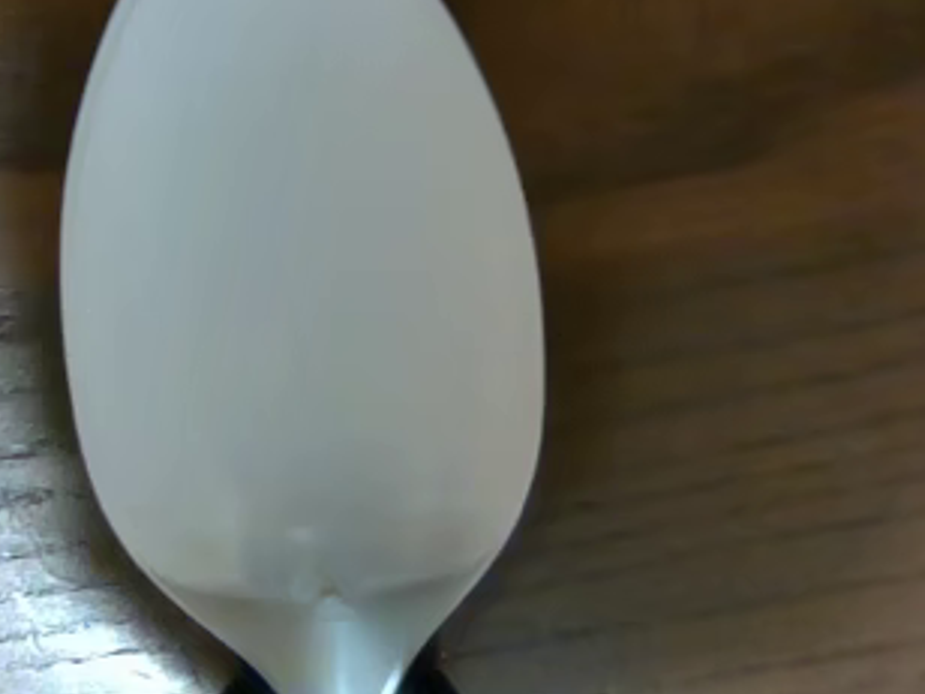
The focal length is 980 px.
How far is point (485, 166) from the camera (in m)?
0.07
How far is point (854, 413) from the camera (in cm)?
8.0
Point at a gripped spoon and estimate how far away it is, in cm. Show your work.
Location: (304, 244)
Edge pixels: (73, 404), (542, 404)
Span in pixels = 542 - 73 = 469 px
True span ≈ 3.7 cm
Depth = focal length * true span / span in pixels = 980 * 3.7 / 469 = 7.7 cm
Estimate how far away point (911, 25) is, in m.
0.07
